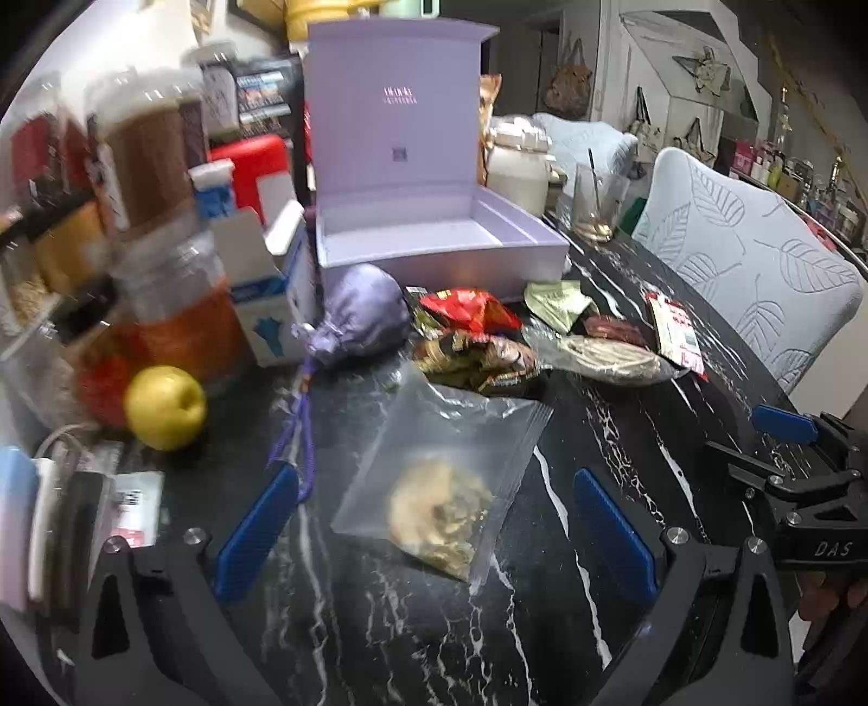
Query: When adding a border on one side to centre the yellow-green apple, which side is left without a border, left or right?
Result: Right
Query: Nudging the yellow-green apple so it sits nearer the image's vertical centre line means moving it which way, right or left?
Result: Right
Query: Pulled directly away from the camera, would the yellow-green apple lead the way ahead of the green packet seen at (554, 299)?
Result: No
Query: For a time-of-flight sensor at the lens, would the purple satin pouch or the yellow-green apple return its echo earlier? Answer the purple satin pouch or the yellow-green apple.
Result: The yellow-green apple
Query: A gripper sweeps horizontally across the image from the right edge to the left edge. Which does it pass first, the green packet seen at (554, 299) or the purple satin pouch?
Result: The green packet
